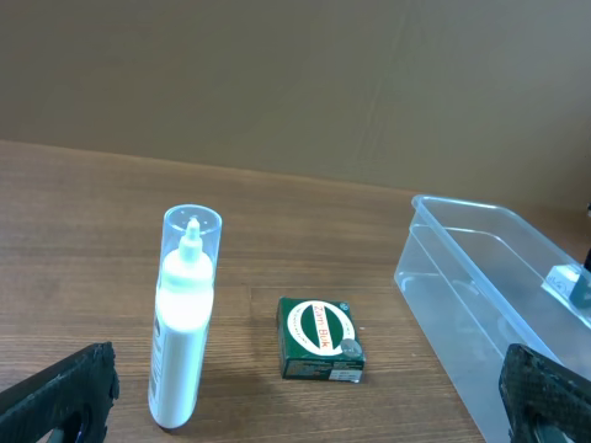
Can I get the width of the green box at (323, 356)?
Around 63mm, I'd say.
